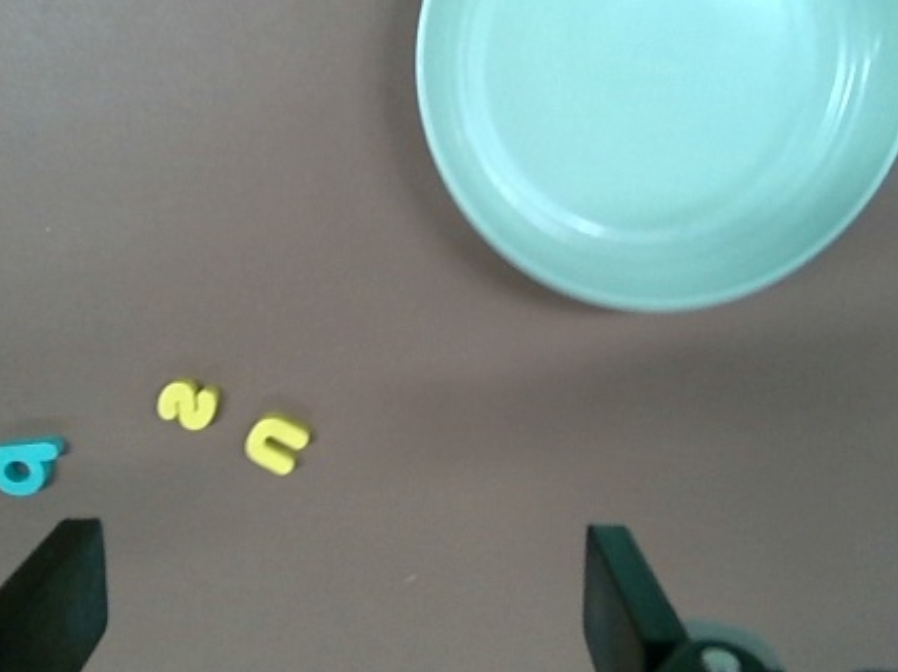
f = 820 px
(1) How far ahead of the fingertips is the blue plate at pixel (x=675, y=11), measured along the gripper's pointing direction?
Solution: 18.6 cm
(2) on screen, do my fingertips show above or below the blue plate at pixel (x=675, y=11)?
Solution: below
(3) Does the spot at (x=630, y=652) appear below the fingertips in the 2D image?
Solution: yes
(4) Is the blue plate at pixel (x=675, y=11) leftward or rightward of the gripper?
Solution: right
